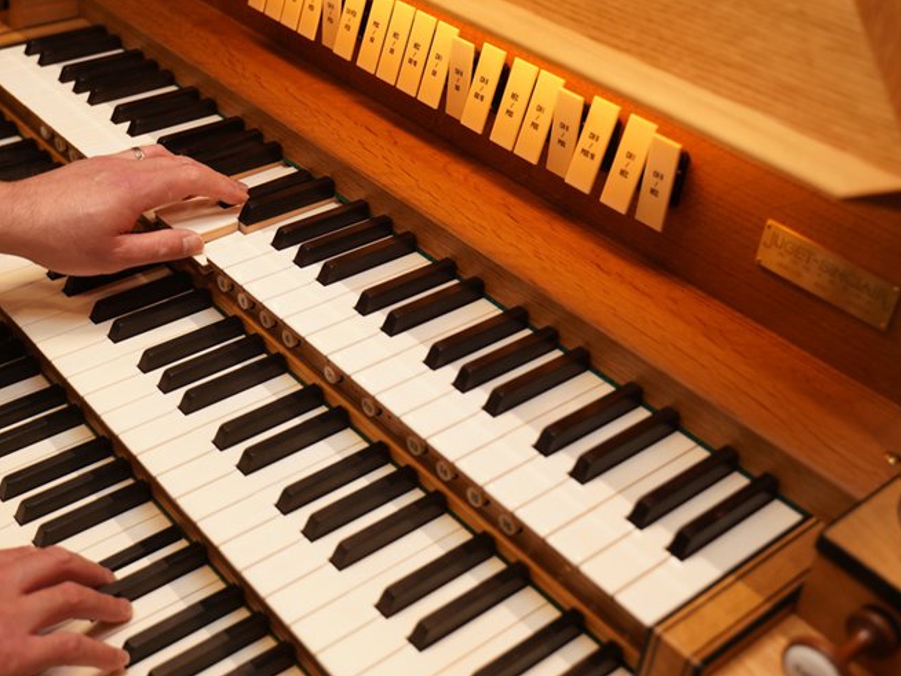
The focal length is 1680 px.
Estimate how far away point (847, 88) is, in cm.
80.1
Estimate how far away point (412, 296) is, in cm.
106.3
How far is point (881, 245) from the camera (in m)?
0.91
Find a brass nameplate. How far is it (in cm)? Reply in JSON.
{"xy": [827, 276], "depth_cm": 94.3}
